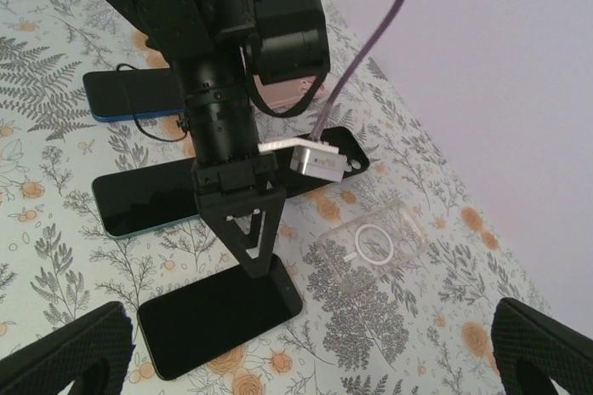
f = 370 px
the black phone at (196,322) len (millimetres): 146
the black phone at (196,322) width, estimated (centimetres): 7
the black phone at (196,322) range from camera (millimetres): 332
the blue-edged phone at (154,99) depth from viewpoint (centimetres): 43
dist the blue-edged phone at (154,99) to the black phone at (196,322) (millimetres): 265
